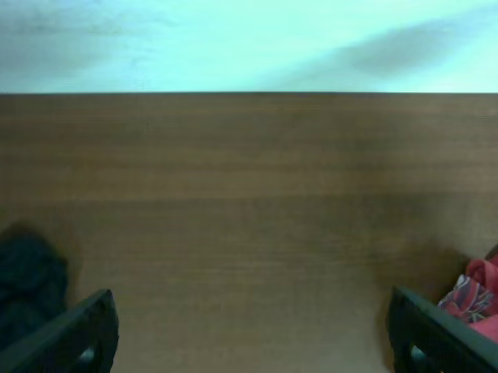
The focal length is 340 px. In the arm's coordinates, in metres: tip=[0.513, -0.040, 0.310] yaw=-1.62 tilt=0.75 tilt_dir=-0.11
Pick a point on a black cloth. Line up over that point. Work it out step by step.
Black cloth: pixel (6, 298)
Spot straight below the gripper: (236, 293)
Error right in the picture ≈ -0.249 m
Error up in the picture ≈ -0.009 m
Picture right, in the arm's axes = (cos(yaw), sin(yaw)) = (cos(-1.62), sin(-1.62)) = (-0.049, -0.999)
Picture up, in the arm's axes = (-sin(yaw), cos(yaw)) = (0.999, -0.049)
Move = error right × picture right + error up × picture up = -0.249 × (-0.049, -0.999) + (-0.009) × (0.999, -0.049) = (0.003, 0.249) m
Goal = tip + move = (0.513, -0.040) + (0.003, 0.249) = (0.516, 0.209) m
Length of the move = √(0.003² + 0.249²) = 0.249 m
Lined up to begin with (within 0.02 m)? 0.249 ≥ 0.02, so no
